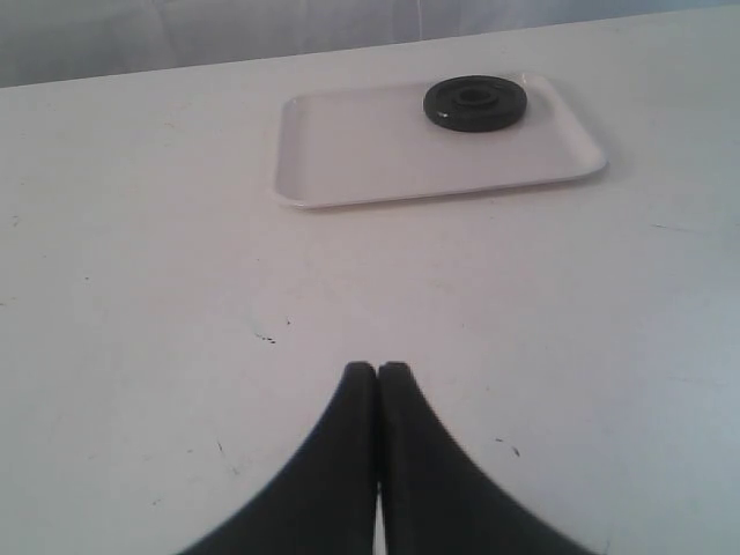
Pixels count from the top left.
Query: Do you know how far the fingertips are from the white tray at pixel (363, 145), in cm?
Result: 39.3 cm
